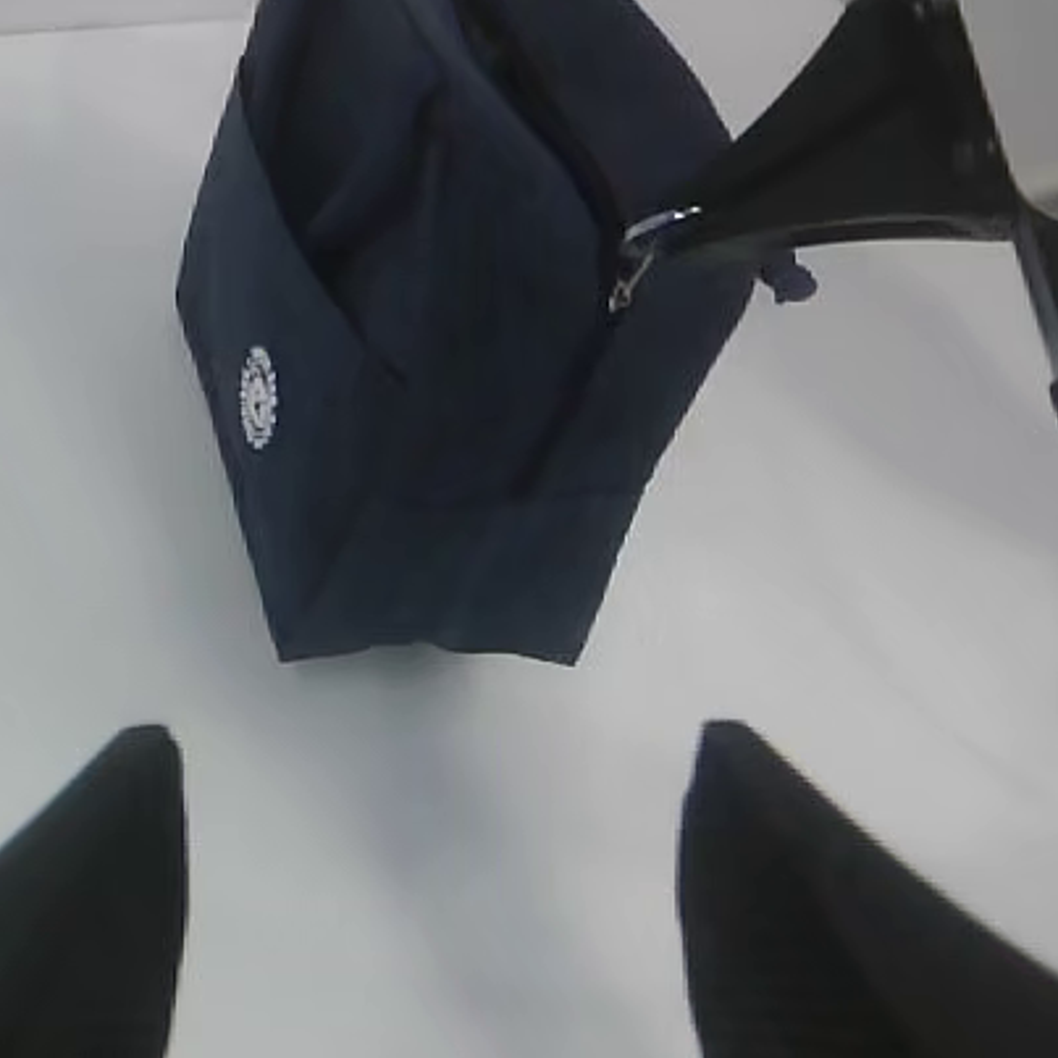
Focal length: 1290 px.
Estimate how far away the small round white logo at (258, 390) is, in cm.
42.6
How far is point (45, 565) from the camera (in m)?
0.466
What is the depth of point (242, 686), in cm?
46.0
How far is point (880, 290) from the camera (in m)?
0.724
